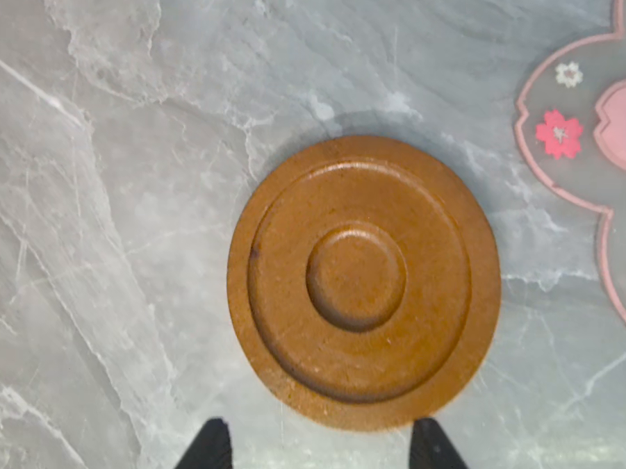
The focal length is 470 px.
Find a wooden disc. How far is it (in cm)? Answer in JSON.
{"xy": [364, 267], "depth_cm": 19.2}
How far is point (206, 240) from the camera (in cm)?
21.3
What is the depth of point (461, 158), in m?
0.196
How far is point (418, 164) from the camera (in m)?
0.189
